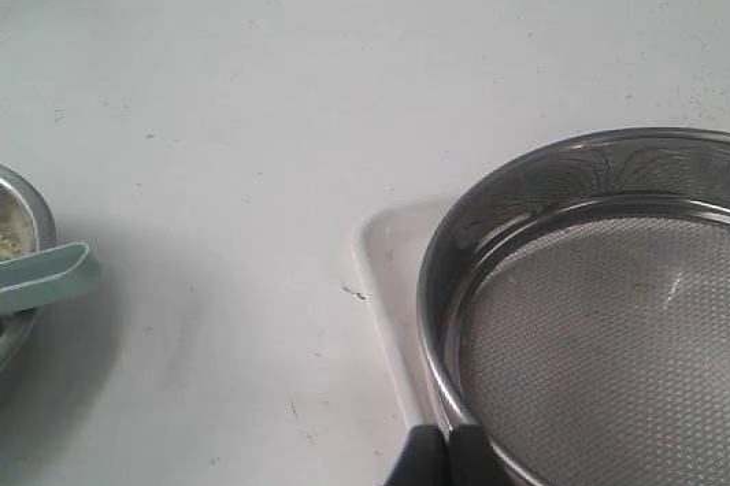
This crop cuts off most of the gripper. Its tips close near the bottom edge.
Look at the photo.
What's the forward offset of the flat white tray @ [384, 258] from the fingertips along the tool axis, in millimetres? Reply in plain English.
The approach depth from the fingertips to the flat white tray @ [384, 258] is about 225 mm.
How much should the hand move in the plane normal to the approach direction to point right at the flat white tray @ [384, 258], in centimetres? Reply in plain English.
Aligning the claw with the flat white tray @ [384, 258] in the gripper's own frame takes 3 cm left and 3 cm down.
